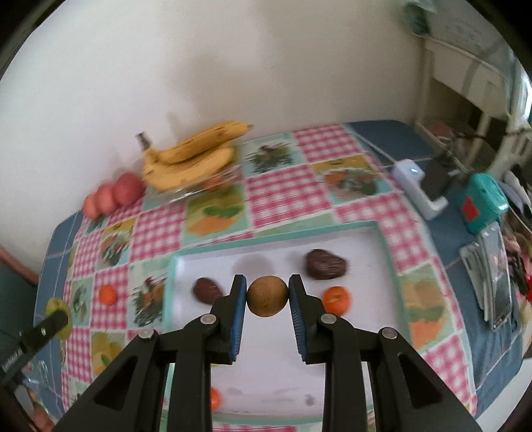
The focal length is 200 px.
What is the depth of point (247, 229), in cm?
30.1
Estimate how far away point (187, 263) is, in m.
0.29
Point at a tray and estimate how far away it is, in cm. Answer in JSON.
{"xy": [266, 253], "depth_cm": 27.8}
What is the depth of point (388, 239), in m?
0.25
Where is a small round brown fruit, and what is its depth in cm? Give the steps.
Location: (267, 296)
Edges: (267, 275), (267, 317)
Size in the image = 317 − 275 = 42 px
Real size ≈ 2.5 cm
Depth = focal length × real size ÷ size in the image = 200 × 2.5 ÷ 42 = 11.9 cm
